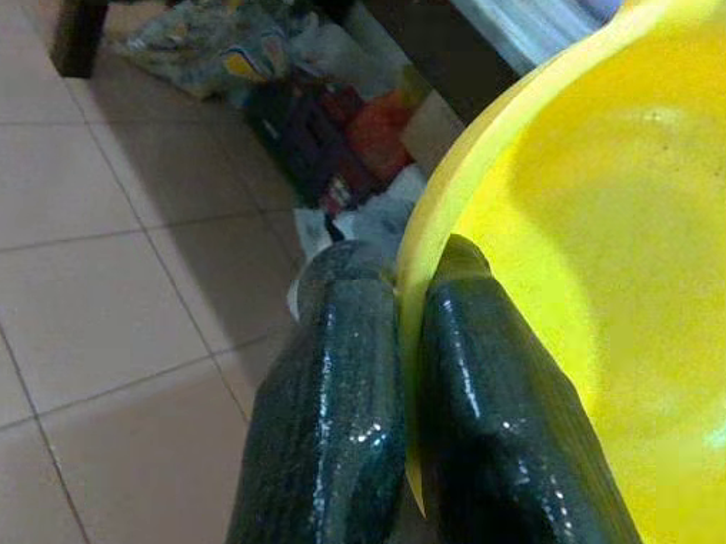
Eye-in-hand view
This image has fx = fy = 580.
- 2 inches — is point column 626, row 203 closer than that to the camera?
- no
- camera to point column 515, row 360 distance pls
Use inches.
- 2.5 inches
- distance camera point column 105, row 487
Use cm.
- 78.5 centimeters
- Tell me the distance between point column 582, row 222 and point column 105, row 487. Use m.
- 0.822 meters
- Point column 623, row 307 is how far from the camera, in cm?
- 13.8 centimeters
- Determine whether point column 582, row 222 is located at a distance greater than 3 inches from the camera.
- yes
